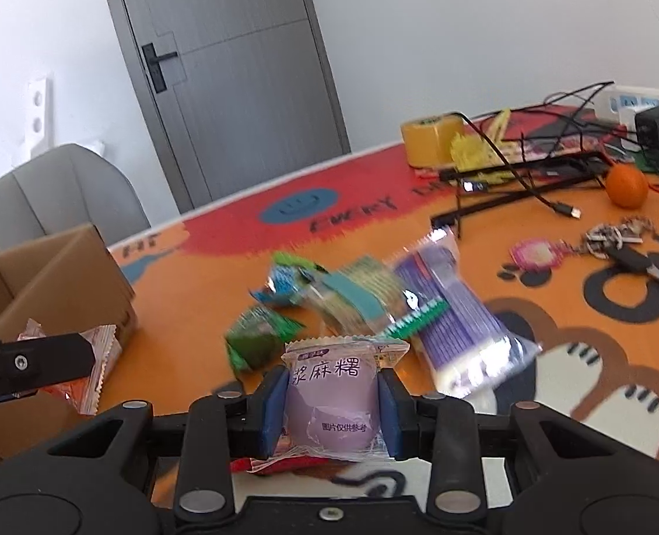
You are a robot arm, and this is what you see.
Operator: I want to know how far point (x=244, y=63) is from the camera. No need to be exact.
Robot: That's 1.80 metres.
Operator: At what distance from the camera does point (x=280, y=92) appear? No need to be exact.
Robot: The depth is 1.91 metres.
Operator: Point (x=574, y=238) or point (x=32, y=84): which one is nearer the camera?
Robot: I'd say point (x=574, y=238).
Operator: distance from camera to point (x=472, y=268)? No need to be exact.
Robot: 0.32 metres.
Operator: How big is the depth gap between point (x=347, y=467) and point (x=532, y=426)? No need to be exact.
Robot: Roughly 0.12 metres.
